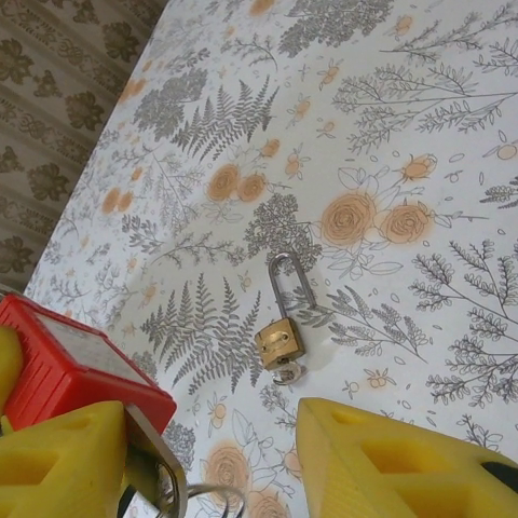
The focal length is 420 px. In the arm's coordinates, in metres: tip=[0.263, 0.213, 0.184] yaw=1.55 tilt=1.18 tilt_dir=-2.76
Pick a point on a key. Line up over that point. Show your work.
Key: at (155, 458)
Spot straight below the gripper: (456, 474)
Gap right in the picture: about -0.012 m
Gap up in the picture: about -0.007 m (measured parallel to the ground, though from here the point appears above the landing spot)
Picture right, in the arm's axes = (cos(yaw), sin(yaw)) = (cos(1.55), sin(1.55)) = (0.021, 1.000)
Picture up, in the arm's axes = (-sin(yaw), cos(yaw)) = (-1.000, 0.021)
Move = gap right * picture right + gap up * picture up = -0.012 * (0.021, 1.000) + (-0.007) * (-1.000, 0.021) = (0.007, -0.012) m
New position = tip + move = (0.263, 0.213) + (0.007, -0.012) = (0.270, 0.201) m
Length of the move = sqrt(0.007^2 + (-0.012)^2) = 0.014 m
Lined up already (within 0.02 m)? 0.014 < 0.02, so yes
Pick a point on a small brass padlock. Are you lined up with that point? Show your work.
Small brass padlock: at (280, 340)
Spot straight below the gripper: (456, 474)
Gap right in the picture: about -0.080 m
Gap up in the picture: about 0.086 m
Picture right, in the arm's axes = (cos(yaw), sin(yaw)) = (cos(1.55), sin(1.55)) = (0.021, 1.000)
Picture up, in the arm's axes = (-sin(yaw), cos(yaw)) = (-1.000, 0.021)
Move = gap right * picture right + gap up * picture up = -0.080 * (0.021, 1.000) + 0.086 * (-1.000, 0.021) = (-0.088, -0.078) m
New position = tip + move = (0.263, 0.213) + (-0.088, -0.078) = (0.175, 0.135) m
Length of the move = sqrt((-0.088)^2 + (-0.078)^2) = 0.118 m
Lined up (within 0.02 m)? 0.118 >= 0.02, so no
